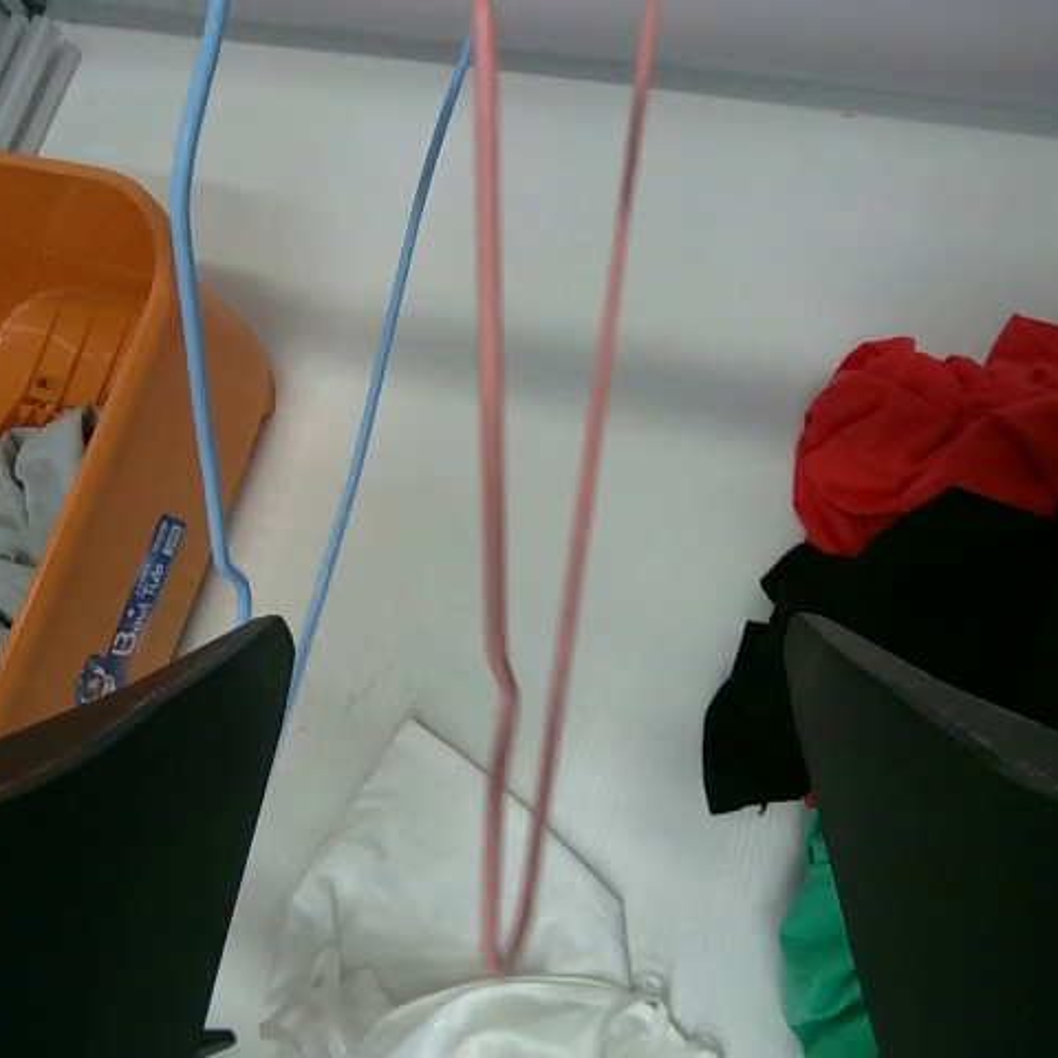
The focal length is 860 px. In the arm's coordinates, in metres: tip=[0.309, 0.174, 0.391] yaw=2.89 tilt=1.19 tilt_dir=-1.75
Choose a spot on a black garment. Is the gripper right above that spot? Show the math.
Black garment: at (944, 585)
Spot straight below the gripper: (658, 760)
Offset right in the picture ≈ 0.147 m
Offset up in the picture ≈ 0.078 m
Picture right, in the arm's axes = (cos(yaw), sin(yaw)) = (cos(2.89), sin(2.89)) = (-0.969, 0.249)
Picture up, in the arm's axes = (-sin(yaw), cos(yaw)) = (-0.249, -0.969)
Move = offset right · picture right + offset up · picture up = 0.147 · (-0.969, 0.249) + 0.078 · (-0.249, -0.969) = (-0.162, -0.039) m
Target = tip + move = (0.309, 0.174) + (-0.162, -0.039) = (0.147, 0.135) m
Length of the move = √((-0.162)² + (-0.039)²) = 0.167 m
Lined up (within 0.02 m)? 0.167 ≥ 0.02, so no
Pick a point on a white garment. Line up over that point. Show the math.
White garment: at (380, 975)
Spot straight below the gripper: (658, 760)
Offset right in the picture ≈ -0.167 m
Offset up in the picture ≈ -0.121 m
Picture right, in the arm's axes = (cos(yaw), sin(yaw)) = (cos(2.89), sin(2.89)) = (-0.969, 0.249)
Picture up, in the arm's axes = (-sin(yaw), cos(yaw)) = (-0.249, -0.969)
Move = offset right · picture right + offset up · picture up = -0.167 · (-0.969, 0.249) + (-0.121) · (-0.249, -0.969) = (0.192, 0.076) m
Target = tip + move = (0.309, 0.174) + (0.192, 0.076) = (0.501, 0.250) m
Length of the move = √(0.192² + 0.076²) = 0.206 m
Lined up before the move (within 0.02 m)? 0.206 ≥ 0.02, so no
